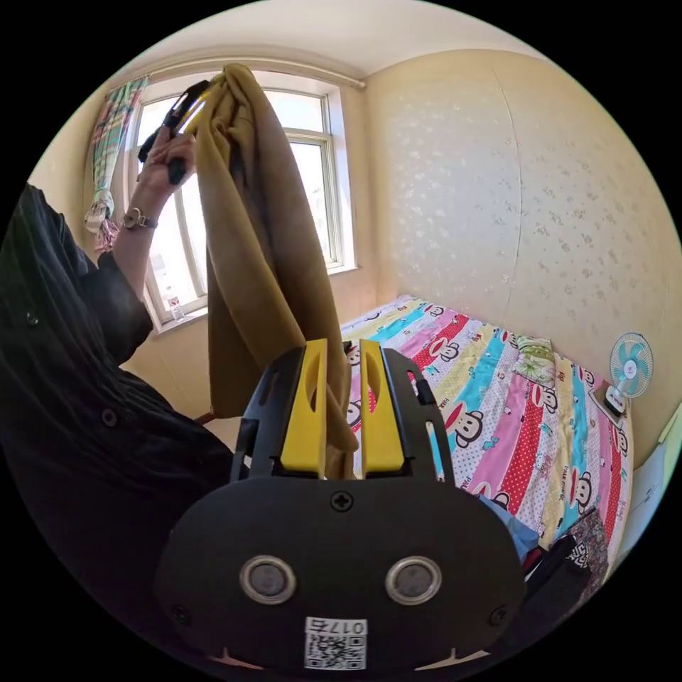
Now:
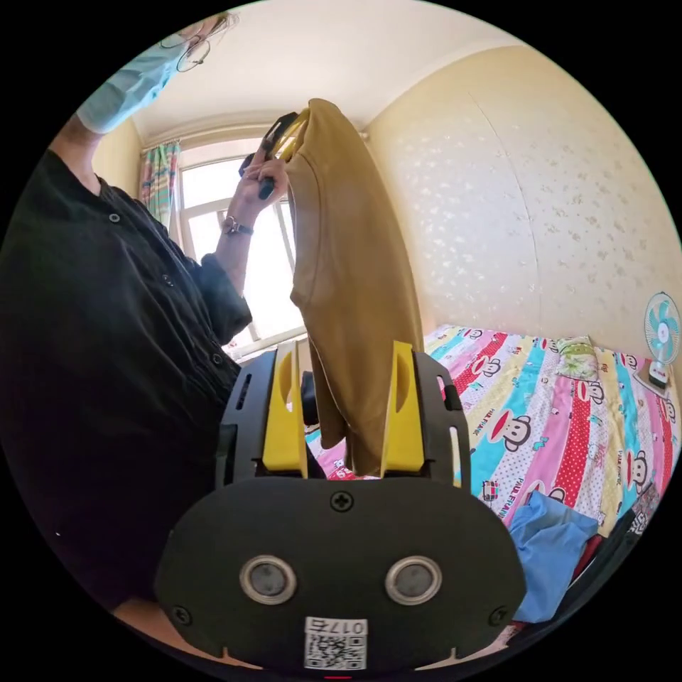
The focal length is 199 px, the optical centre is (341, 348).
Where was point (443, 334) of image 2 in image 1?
[403, 306]
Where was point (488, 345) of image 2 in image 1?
[448, 326]
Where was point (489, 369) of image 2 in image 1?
[447, 352]
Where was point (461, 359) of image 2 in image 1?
[419, 337]
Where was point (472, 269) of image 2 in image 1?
[446, 246]
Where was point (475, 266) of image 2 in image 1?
[450, 243]
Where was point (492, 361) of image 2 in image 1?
[451, 345]
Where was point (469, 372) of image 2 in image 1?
[426, 353]
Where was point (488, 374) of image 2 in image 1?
[445, 358]
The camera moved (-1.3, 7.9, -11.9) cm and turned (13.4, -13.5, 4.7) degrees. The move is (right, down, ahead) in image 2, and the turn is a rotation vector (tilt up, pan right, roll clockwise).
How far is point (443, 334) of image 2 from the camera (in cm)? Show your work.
Same point in image 1: (403, 306)
Lens distortion: too large to triangulate
Estimated depth ~ 173.4 cm
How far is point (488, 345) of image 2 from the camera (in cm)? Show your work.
Same point in image 1: (448, 326)
Lens distortion: too large to triangulate
Estimated depth ~ 130.4 cm
